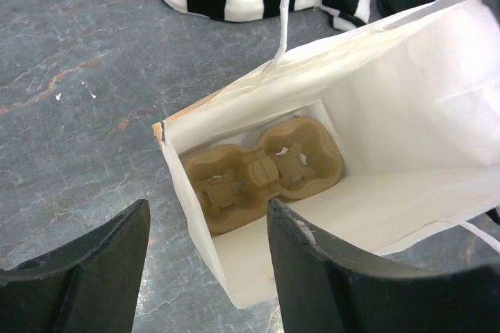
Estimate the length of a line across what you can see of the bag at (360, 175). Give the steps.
True size ≈ 12.7 cm
Endpoints: (311, 43), (389, 252)
Size in the image = √((389 - 311)² + (252 - 43)²) = 223 px
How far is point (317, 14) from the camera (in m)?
0.470
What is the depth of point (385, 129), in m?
0.302
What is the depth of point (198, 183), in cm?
40.3
